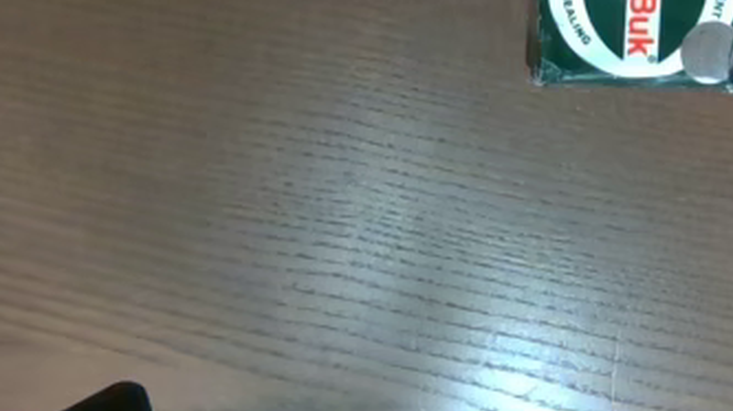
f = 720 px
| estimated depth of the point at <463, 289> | 26 centimetres. |
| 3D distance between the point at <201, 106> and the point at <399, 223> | 8 centimetres. |
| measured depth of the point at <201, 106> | 25 centimetres. |
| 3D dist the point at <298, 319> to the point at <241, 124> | 7 centimetres. |
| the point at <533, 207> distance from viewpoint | 24 centimetres. |
